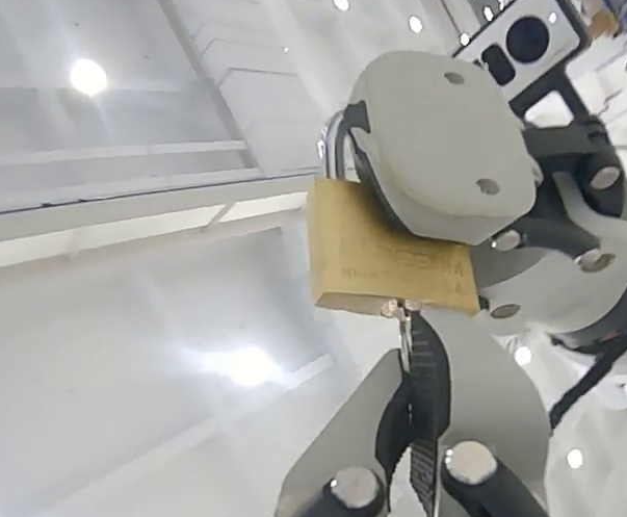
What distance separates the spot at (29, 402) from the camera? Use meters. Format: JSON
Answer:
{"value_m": 3.215}
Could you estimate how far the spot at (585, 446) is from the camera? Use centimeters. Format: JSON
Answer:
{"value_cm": 474.1}
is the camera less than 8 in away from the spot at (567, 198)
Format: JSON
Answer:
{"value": true}
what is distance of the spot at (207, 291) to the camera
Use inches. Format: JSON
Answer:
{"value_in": 157.9}
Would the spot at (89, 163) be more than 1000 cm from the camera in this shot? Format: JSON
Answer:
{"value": false}
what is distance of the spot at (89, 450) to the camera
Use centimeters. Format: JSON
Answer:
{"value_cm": 327.0}
